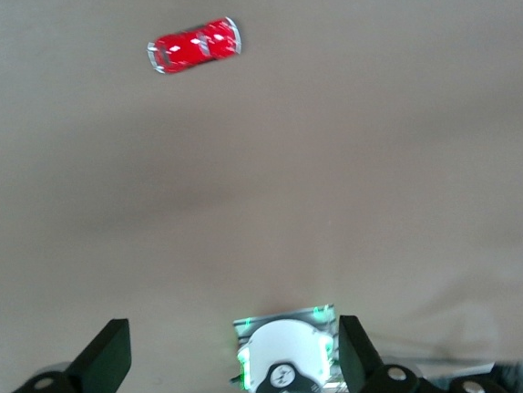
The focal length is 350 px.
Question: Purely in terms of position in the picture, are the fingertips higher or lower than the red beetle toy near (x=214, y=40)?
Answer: lower

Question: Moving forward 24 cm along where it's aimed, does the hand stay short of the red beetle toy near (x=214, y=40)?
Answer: yes

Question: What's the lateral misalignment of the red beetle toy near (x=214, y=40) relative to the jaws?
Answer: left by 1.8 in

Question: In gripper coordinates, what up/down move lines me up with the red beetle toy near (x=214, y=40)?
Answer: up by 8.9 in

